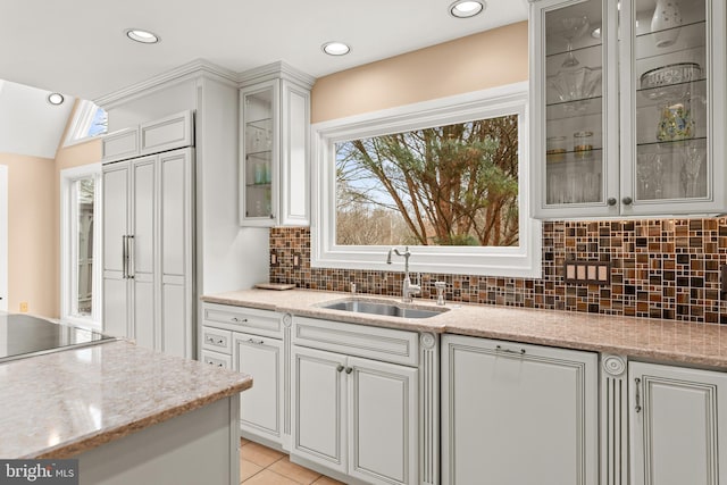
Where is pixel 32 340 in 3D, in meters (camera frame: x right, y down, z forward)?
(-1.19, 0.35, 1.56)

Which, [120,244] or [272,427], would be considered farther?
[120,244]

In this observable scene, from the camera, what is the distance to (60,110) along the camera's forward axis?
17.6 feet

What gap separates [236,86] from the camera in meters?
3.26

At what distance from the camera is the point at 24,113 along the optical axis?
5.13 meters

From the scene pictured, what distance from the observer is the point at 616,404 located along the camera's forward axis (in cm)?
164

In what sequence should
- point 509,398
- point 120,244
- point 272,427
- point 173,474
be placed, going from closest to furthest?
1. point 173,474
2. point 509,398
3. point 272,427
4. point 120,244

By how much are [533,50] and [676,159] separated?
791mm

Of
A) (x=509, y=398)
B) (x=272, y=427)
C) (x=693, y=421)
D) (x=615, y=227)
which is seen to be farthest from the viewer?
(x=272, y=427)

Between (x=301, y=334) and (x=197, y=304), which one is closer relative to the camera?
(x=301, y=334)

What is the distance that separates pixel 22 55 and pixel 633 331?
12.8ft

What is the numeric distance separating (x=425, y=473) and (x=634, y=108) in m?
1.88

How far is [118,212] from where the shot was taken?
3.54 m

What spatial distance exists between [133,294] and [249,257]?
37.7 inches

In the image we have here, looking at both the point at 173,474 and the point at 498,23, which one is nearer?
the point at 173,474

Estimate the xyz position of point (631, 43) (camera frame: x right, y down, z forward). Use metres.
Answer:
(1.15, -0.85, 1.87)

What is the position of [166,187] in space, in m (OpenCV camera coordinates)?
(-1.44, -0.40, 3.18)

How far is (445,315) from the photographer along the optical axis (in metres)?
2.23

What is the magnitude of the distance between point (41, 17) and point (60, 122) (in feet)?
12.1

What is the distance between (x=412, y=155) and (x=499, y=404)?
1.74 m

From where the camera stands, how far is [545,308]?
2377 millimetres

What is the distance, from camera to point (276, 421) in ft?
8.58

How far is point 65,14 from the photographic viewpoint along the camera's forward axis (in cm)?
237
